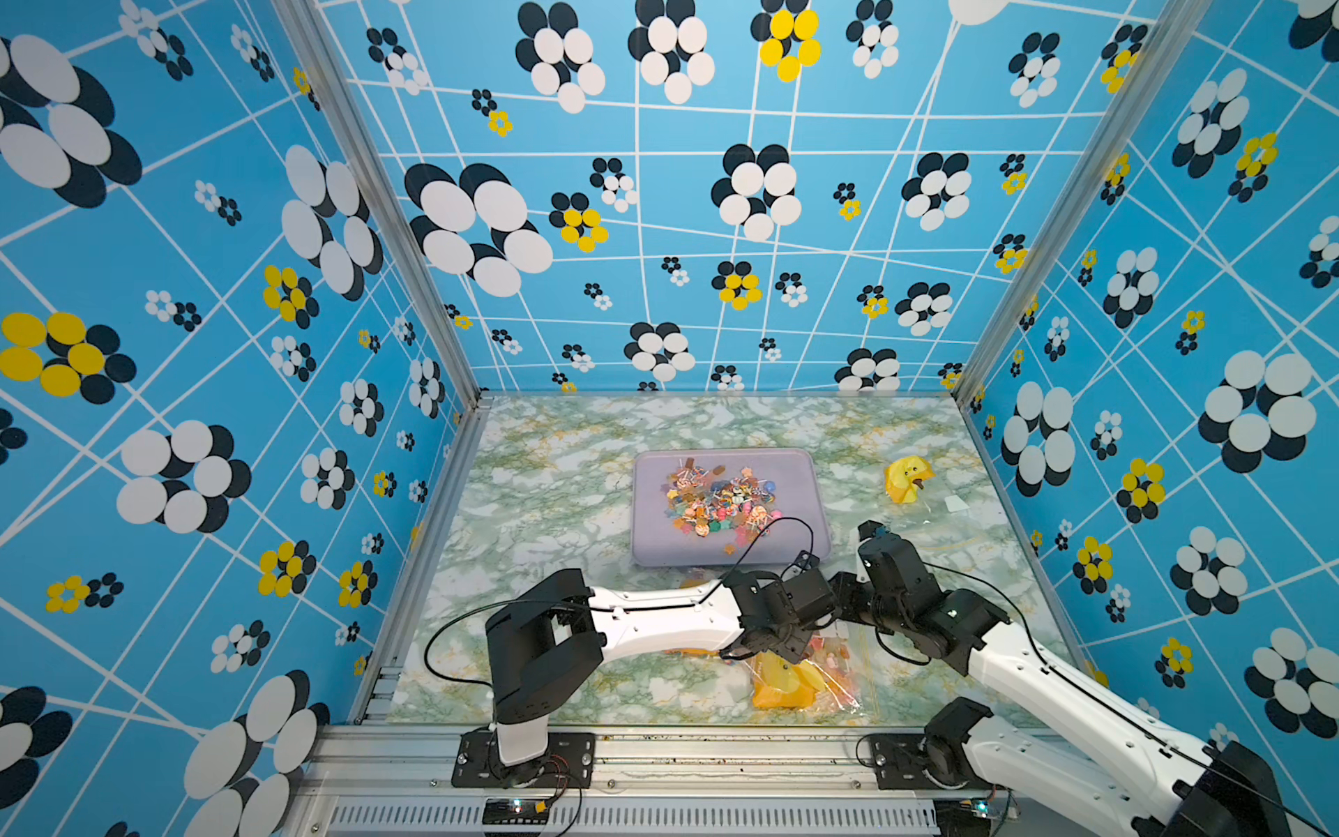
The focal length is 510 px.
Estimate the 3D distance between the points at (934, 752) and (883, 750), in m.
0.109
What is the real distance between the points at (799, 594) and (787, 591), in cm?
1.4
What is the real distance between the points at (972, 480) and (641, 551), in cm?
70.1
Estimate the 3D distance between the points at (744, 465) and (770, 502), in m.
0.106
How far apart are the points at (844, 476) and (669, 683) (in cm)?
54.7
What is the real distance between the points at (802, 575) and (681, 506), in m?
0.410
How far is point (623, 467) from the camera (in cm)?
109.6
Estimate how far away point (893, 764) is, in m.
0.742
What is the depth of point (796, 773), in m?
0.744
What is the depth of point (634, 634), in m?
0.481
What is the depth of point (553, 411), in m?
1.206
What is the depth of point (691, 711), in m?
0.797
